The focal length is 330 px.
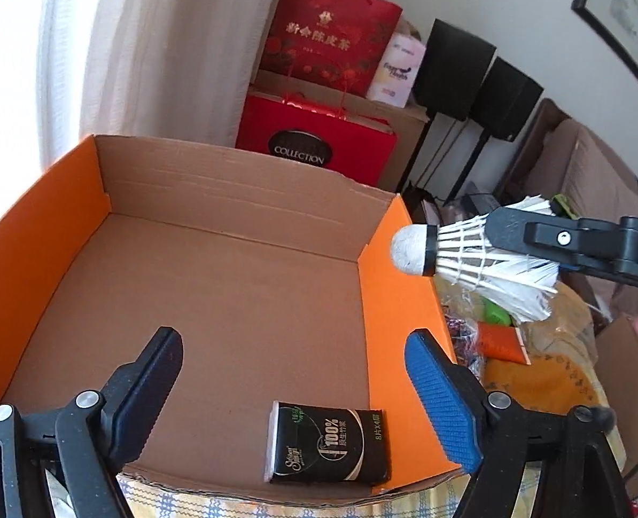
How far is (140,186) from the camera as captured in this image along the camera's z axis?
0.284 metres

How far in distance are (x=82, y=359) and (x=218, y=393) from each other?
0.106m

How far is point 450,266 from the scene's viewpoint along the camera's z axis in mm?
157

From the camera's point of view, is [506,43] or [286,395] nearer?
[286,395]

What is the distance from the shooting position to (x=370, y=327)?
282mm

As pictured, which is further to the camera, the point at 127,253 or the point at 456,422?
the point at 127,253

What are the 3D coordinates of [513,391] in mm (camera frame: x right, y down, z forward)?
(195, 131, 267)

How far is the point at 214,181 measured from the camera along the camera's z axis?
0.291m

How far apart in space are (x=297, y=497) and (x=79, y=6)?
0.365 m

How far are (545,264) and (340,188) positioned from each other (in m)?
0.205

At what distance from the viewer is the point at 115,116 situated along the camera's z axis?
0.247m

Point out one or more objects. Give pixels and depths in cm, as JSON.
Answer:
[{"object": "black tissue pack", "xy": [327, 441], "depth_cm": 18.0}, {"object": "shuttlecock", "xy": [473, 259], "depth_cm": 15.0}]

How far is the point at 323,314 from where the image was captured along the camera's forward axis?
11.52 inches

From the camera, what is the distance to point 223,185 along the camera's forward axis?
0.966 ft

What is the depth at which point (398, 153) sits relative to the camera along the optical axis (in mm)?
687

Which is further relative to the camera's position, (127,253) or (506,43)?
(506,43)

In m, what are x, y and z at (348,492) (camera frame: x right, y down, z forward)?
(0.023, 0.160, 0.185)

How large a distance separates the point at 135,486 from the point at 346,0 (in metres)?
0.704
